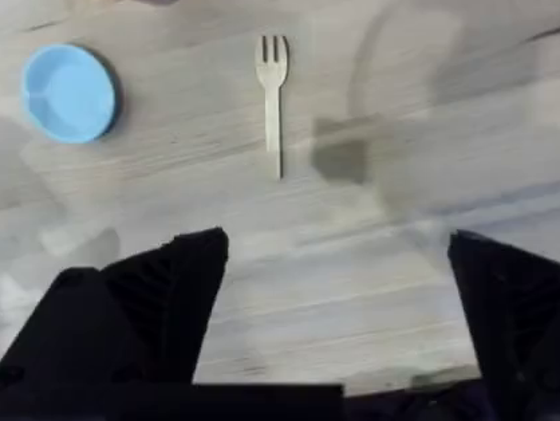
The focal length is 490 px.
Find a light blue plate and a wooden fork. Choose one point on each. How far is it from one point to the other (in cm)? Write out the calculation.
Light blue plate: pixel (68, 94), depth ≈ 40.5 cm
Wooden fork: pixel (272, 99), depth ≈ 38.8 cm
Gap in the image plane ≈ 17.1 cm
Depth gap = 40.5 - 38.8 = 1.7 cm
Straight-line distance = √(gap in the image plane² + depth gap²) = √(17.1² + 1.7²) = 17.2 cm
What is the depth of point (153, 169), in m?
0.419
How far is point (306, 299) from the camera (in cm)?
43.6
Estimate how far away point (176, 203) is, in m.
0.425
